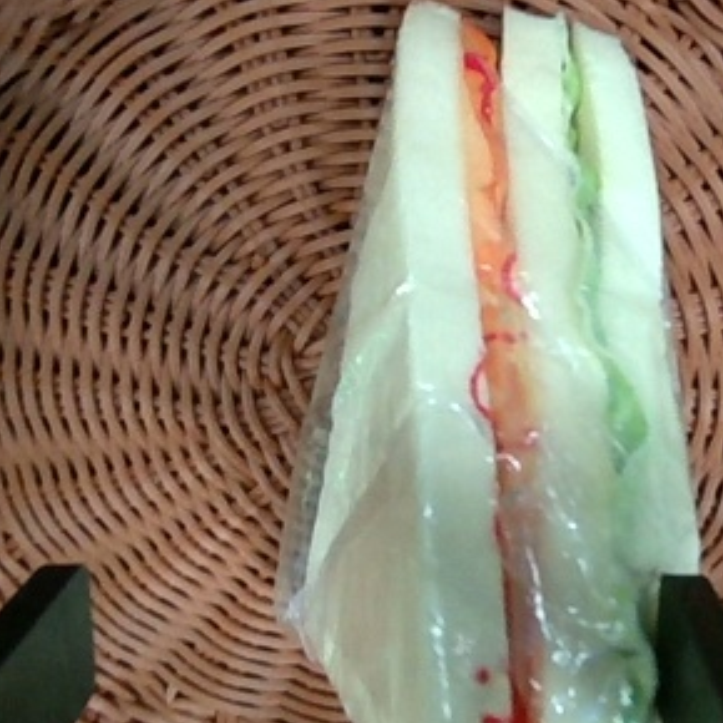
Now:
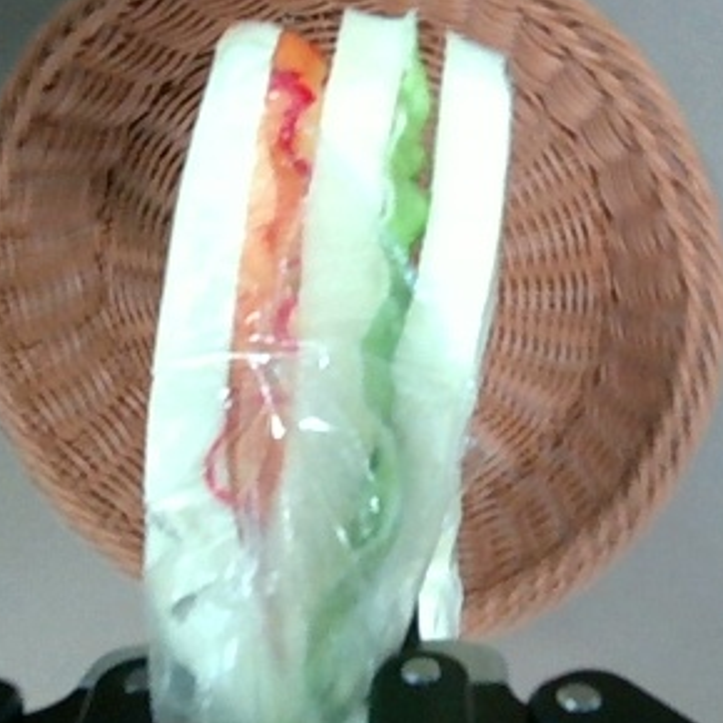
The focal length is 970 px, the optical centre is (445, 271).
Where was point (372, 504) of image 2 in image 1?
moved
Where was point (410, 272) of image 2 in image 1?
moved
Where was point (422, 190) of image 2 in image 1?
moved
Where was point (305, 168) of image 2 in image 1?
moved
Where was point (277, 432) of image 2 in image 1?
moved
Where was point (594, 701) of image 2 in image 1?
on the gripper
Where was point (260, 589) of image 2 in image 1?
moved
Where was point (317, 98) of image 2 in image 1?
moved
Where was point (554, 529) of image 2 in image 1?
out of view
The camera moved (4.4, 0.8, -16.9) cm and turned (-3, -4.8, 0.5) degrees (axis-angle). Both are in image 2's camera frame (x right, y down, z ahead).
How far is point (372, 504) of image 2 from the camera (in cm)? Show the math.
Match in image 1: it moved, so can't triangulate
Depth ~ 12.3 cm
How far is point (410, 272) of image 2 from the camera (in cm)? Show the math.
Match in image 1: it moved, so can't triangulate
Depth ~ 13.7 cm
